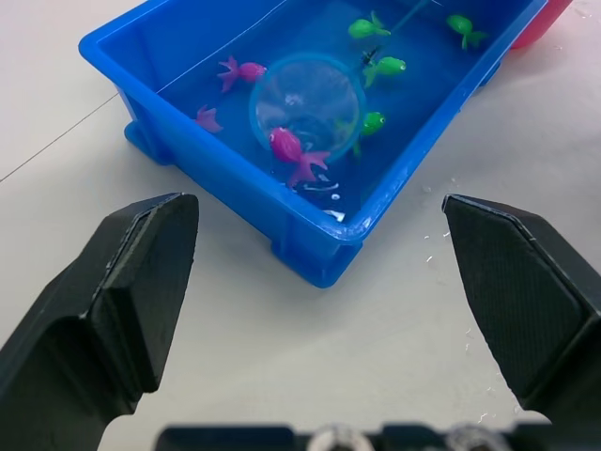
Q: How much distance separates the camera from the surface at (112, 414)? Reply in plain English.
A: Close to 6.5 cm.
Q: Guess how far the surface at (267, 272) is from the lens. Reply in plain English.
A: The surface at (267, 272) sits about 24.5 cm away.
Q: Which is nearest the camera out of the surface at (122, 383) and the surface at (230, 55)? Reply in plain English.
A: The closer one is the surface at (122, 383).
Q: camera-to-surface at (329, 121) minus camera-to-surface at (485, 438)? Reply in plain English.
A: 20.3 cm more distance.
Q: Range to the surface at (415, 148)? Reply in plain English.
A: 19.1 cm or so.
